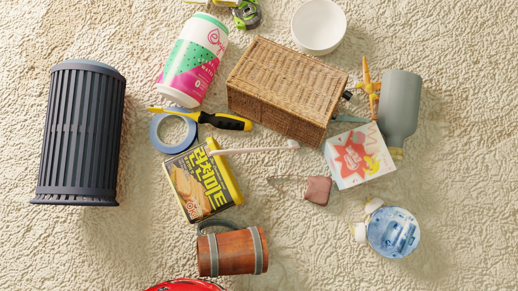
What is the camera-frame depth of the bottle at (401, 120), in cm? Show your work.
Edge pixels: (404, 70), (393, 160)
Real span across the line of sight ~ 16.7 cm
Span in the image = sqrt((404 - 393)**2 + (160 - 70)**2) = 91 px
Focal length ~ 370 px
Depth = focal length * real span / span in the image = 370 * 16.7 / 91 = 67.9 cm
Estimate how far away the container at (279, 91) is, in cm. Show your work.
Edge pixels: (234, 67), (334, 112)
Real span across the line of sight ~ 19.5 cm
Span in the image = sqrt((334 - 234)**2 + (112 - 67)**2) = 110 px
Depth = focal length * real span / span in the image = 370 * 19.5 / 110 = 65.6 cm
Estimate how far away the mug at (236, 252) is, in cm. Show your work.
Edge pixels: (197, 248), (267, 248)
Real span across the line of sight ~ 12.3 cm
Span in the image = 267 - 197 = 70 px
Depth = focal length * real span / span in the image = 370 * 12.3 / 70 = 65.0 cm
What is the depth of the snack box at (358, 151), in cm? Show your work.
Edge pixels: (328, 167), (386, 145)
Real span across the line of sight ~ 11.0 cm
Span in the image = sqrt((386 - 328)**2 + (167 - 145)**2) = 62 px
Depth = focal length * real span / span in the image = 370 * 11.0 / 62 = 65.6 cm
